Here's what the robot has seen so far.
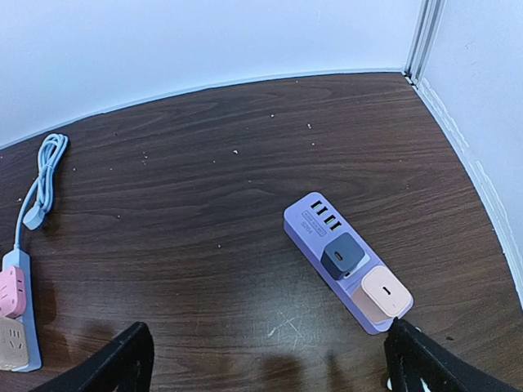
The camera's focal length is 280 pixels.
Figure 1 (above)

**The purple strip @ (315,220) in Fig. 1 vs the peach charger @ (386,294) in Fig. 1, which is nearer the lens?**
the peach charger

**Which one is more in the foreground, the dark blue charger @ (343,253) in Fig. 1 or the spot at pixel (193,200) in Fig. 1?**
the dark blue charger @ (343,253) in Fig. 1

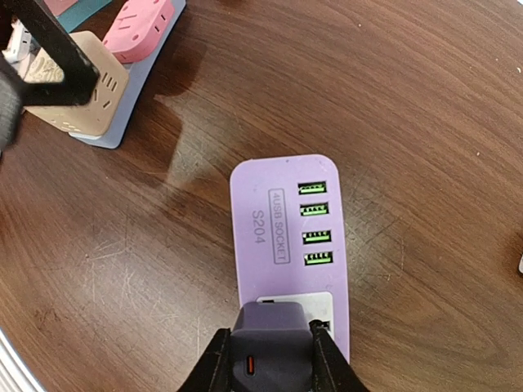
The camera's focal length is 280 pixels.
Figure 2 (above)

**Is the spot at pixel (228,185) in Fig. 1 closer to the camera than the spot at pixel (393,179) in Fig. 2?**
no

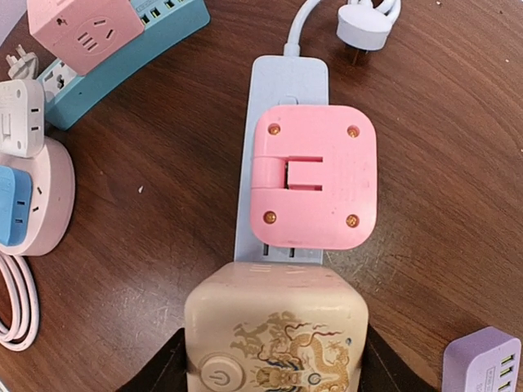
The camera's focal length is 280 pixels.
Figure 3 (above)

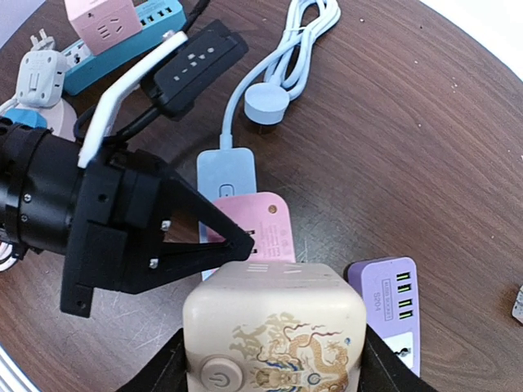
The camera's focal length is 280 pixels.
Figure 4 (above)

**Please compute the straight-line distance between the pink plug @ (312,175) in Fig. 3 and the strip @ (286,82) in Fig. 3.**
5.9 centimeters

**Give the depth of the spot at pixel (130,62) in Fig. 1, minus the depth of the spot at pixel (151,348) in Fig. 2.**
24.4 centimeters

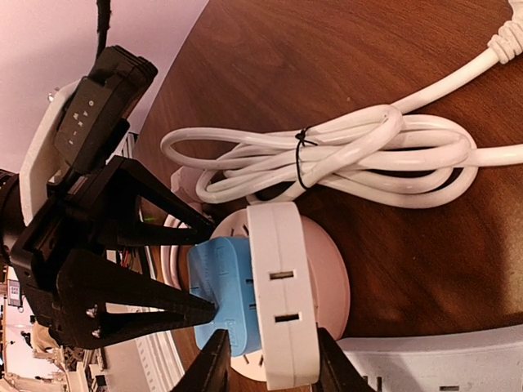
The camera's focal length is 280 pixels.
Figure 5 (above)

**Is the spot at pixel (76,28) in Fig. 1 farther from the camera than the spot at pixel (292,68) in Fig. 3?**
yes

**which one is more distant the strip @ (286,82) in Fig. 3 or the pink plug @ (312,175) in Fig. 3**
the strip

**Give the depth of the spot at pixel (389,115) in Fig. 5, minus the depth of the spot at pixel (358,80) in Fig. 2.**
-9.7 centimeters

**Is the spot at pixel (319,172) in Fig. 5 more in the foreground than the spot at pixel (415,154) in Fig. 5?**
no

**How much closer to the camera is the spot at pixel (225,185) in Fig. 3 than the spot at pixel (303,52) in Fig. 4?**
5.9 centimeters

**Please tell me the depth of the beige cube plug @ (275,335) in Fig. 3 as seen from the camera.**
7.0 centimeters

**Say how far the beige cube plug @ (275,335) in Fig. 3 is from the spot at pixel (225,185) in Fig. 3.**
11.3 centimeters

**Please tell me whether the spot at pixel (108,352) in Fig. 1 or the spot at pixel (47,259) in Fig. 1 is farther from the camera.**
the spot at pixel (47,259) in Fig. 1

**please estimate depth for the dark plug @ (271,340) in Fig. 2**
8.0 centimeters

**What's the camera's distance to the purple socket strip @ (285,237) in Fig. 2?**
11.7 centimeters

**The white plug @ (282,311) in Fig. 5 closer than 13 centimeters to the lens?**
yes

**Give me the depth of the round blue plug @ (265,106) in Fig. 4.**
21.0 centimeters

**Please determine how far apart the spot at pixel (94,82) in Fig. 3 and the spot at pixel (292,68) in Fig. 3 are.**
14.7 centimeters

